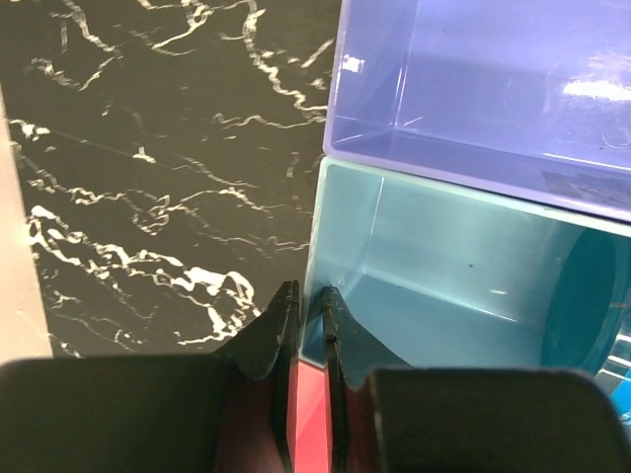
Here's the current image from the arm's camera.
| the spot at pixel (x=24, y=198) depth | 307 mm |
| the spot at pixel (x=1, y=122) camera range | 284 mm |
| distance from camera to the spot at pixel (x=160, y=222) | 253 mm |
